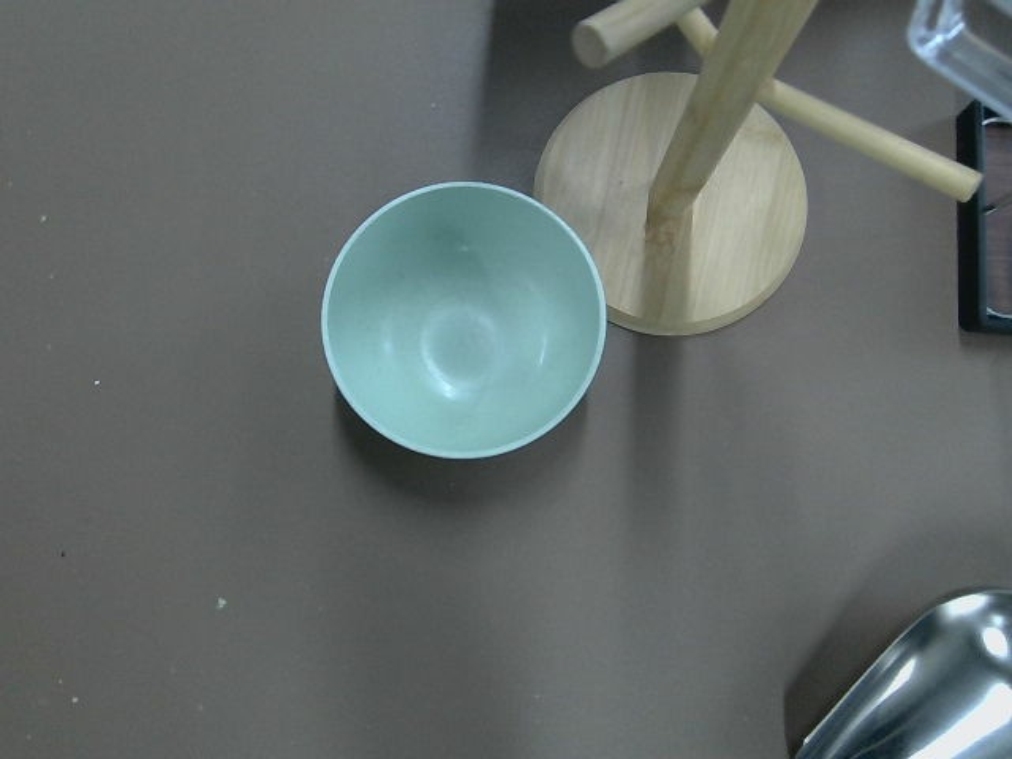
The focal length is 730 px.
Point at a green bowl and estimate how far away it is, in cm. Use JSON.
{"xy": [462, 320], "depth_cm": 39.1}
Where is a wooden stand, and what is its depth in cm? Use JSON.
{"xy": [675, 177], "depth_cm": 34.7}
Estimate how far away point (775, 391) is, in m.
0.390
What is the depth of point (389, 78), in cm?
42.2
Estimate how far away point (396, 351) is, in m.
0.380
